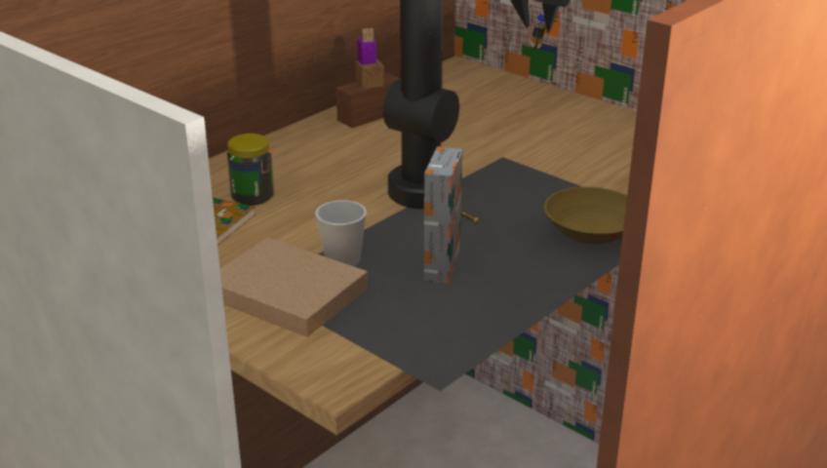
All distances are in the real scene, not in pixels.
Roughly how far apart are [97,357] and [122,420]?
0.083 m

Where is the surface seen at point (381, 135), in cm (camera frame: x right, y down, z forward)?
(-5.8, -18.1, 194.9)

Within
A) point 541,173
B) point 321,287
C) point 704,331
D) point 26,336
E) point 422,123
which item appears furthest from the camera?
point 541,173

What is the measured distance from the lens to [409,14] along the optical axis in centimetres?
156.7

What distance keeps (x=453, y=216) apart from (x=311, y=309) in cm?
24.2

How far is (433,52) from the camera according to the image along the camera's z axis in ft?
5.240

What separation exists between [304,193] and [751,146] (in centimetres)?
93.5

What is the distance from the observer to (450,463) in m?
2.402

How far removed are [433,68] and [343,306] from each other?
1.318 ft

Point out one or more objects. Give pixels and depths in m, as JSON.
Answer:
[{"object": "jar", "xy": [250, 169], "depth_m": 1.675}, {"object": "bowl", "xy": [588, 214], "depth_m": 1.673}]

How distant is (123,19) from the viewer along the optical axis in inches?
64.53

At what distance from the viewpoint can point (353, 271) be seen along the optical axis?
4.869 feet

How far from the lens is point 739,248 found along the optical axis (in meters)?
1.012

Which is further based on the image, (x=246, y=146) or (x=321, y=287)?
(x=246, y=146)

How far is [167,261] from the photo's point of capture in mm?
1037

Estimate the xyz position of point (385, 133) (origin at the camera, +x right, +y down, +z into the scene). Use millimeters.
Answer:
(-51, -185, 1957)

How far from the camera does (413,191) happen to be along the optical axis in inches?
66.38

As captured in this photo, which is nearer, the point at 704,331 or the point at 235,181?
the point at 704,331
